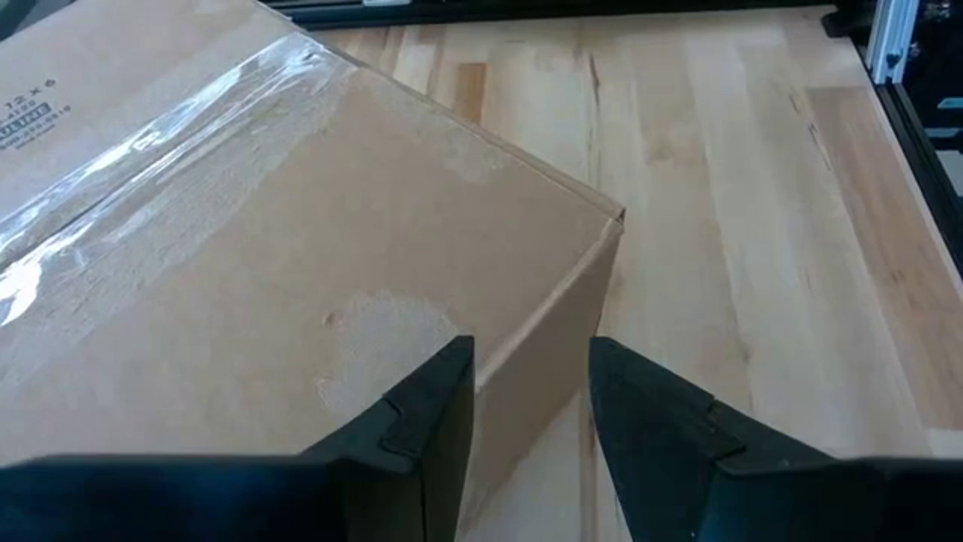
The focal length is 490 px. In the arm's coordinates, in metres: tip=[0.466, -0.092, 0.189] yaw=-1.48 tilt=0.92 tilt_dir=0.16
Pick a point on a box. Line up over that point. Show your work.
Box: at (268, 226)
Where the gripper would land: (538, 493)
Error right in the picture ≈ -0.086 m
Error up in the picture ≈ 0.061 m
Picture right, in the arm's axes = (cos(yaw), sin(yaw)) = (cos(-1.48), sin(-1.48)) = (0.091, -0.996)
Picture up, in the arm's axes = (-sin(yaw), cos(yaw)) = (0.996, 0.091)
Move = error right × picture right + error up × picture up = -0.086 × (0.091, -0.996) + 0.061 × (0.996, 0.091) = (0.053, 0.091) m
New position = tip + move = (0.466, -0.092) + (0.053, 0.091) = (0.519, -0.001) m
Length of the move = √(0.053² + 0.091²) = 0.105 m
Lined up to begin with (within 0.02 m)? 0.105 ≥ 0.02, so no
